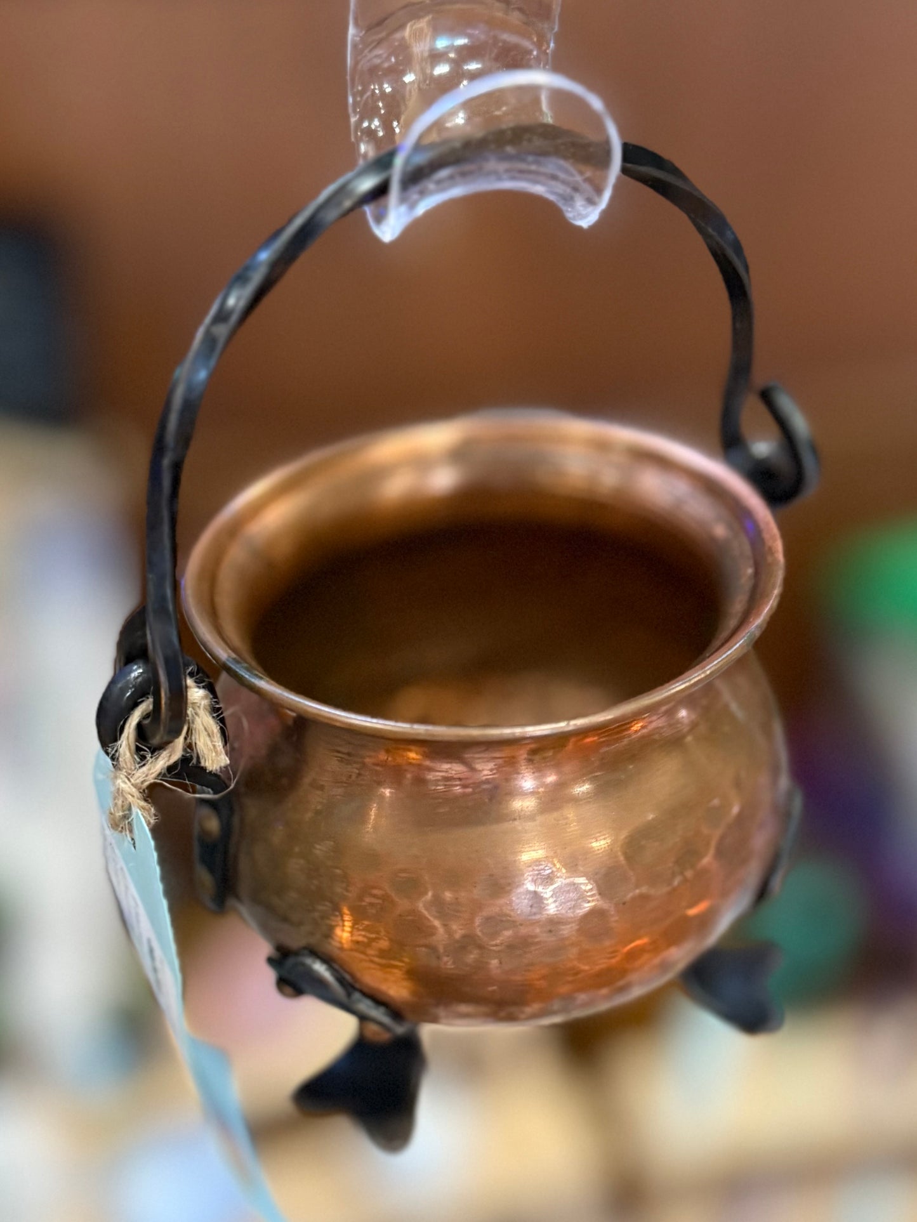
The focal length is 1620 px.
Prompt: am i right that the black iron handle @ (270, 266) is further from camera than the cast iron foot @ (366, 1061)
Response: No.

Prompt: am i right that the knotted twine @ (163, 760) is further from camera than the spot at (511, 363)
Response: No.

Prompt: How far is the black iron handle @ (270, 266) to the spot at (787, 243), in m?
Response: 0.244

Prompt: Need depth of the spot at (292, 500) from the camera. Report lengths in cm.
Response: 30.4

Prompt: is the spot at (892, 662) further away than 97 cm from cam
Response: No.

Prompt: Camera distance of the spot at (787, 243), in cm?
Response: 43.7

